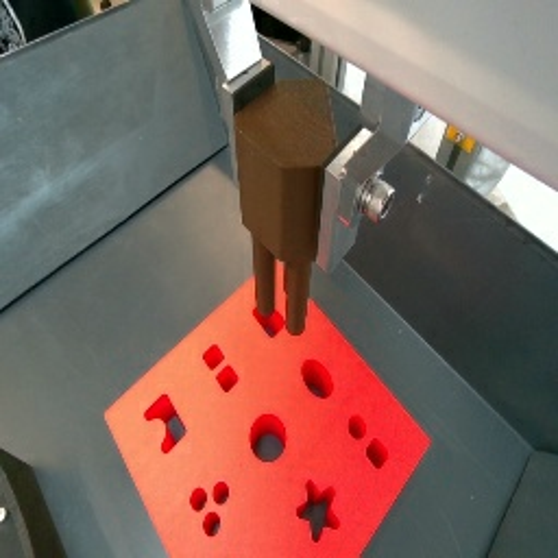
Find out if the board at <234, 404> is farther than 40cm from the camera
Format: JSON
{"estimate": false}
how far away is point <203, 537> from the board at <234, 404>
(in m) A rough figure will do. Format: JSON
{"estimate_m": 0.09}
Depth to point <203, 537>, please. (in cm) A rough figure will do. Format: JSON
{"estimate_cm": 29}
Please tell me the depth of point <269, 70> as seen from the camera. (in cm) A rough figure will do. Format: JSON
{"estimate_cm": 13}
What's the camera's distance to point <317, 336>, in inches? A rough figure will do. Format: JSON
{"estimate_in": 15}
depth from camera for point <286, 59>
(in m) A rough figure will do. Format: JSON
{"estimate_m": 0.43}
